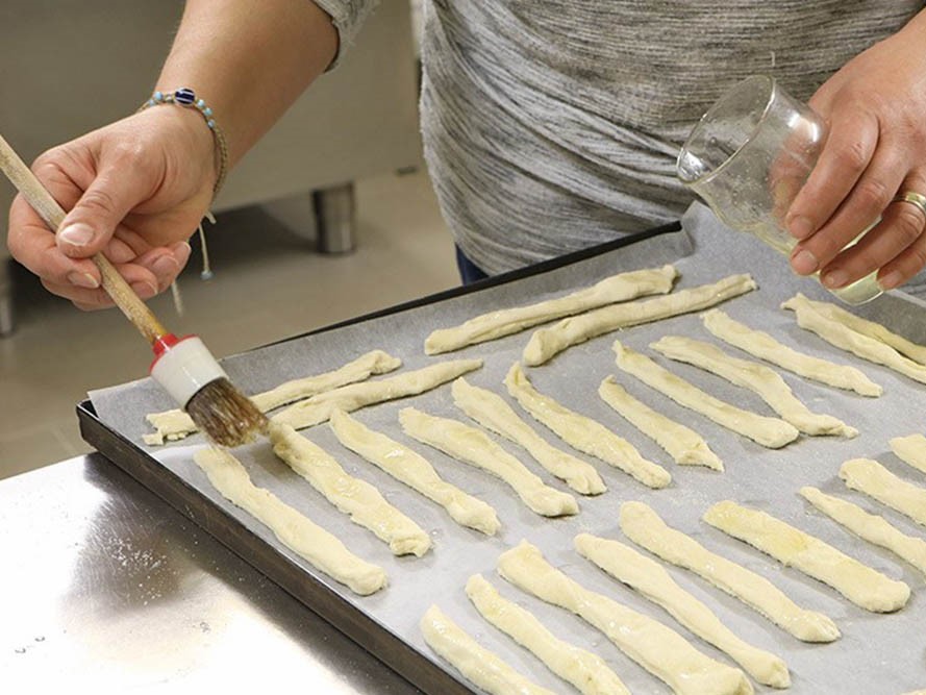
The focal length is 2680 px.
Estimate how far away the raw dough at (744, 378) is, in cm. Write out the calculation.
Edge pixels: (668, 336), (850, 438)
Physical span ~ 11.3 cm
Apparent span = sqrt((850 - 668)**2 + (438 - 336)**2) = 209 px
Depth = focal length * physical span / apparent span = 2680 * 11.3 / 209 = 144.9 cm
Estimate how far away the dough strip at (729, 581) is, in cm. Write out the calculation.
Edge pixels: (619, 510), (832, 642)
Physical span ~ 11.8 cm
Apparent span = sqrt((832 - 619)**2 + (642 - 510)**2) = 251 px
Depth = focal length * physical span / apparent span = 2680 * 11.8 / 251 = 126.0 cm
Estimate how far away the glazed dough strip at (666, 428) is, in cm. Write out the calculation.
Edge pixels: (606, 378), (717, 471)
Physical span ~ 7.6 cm
Apparent span = sqrt((717 - 606)**2 + (471 - 378)**2) = 145 px
Depth = focal length * physical span / apparent span = 2680 * 7.6 / 145 = 140.5 cm
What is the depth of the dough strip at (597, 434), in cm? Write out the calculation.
Edge pixels: (506, 377), (662, 488)
Physical span ~ 10.0 cm
Apparent span = sqrt((662 - 506)**2 + (488 - 377)**2) = 191 px
Depth = focal length * physical span / apparent span = 2680 * 10.0 / 191 = 140.3 cm
